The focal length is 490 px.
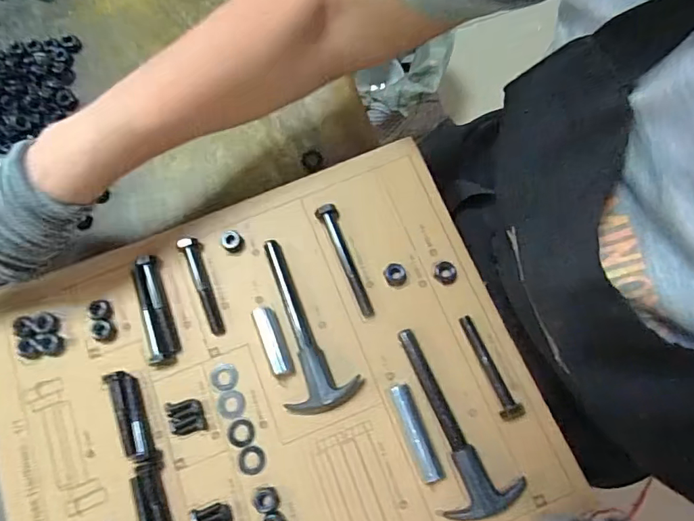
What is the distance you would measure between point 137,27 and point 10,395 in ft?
1.17

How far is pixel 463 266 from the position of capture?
1.238 ft

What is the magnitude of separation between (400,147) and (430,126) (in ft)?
3.06

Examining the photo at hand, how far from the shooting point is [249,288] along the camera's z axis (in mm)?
380

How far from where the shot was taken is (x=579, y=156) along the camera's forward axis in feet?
0.81

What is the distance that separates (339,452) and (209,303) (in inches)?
5.79

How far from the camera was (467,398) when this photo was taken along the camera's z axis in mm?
349

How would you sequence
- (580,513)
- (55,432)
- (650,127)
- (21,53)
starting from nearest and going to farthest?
1. (650,127)
2. (580,513)
3. (55,432)
4. (21,53)

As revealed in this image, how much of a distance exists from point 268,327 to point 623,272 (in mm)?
233

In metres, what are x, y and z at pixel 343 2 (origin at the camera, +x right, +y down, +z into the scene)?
(-0.002, -0.158, 0.300)

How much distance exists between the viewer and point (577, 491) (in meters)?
0.33

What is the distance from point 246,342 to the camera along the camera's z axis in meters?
0.37

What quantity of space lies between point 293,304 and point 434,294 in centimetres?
10.8

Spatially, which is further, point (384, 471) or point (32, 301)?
point (32, 301)

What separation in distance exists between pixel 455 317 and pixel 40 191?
0.946 feet

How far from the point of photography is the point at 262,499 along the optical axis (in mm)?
333

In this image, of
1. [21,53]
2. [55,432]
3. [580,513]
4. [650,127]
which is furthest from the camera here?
[21,53]

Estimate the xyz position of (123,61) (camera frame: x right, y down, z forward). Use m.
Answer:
(-0.222, -0.197, 0.485)

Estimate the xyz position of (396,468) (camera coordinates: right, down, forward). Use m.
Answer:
(0.034, 0.144, 0.339)

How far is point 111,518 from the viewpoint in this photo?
13.38 inches

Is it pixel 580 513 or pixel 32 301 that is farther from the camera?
pixel 32 301

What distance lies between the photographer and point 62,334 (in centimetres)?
37.5

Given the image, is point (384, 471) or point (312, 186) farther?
point (312, 186)
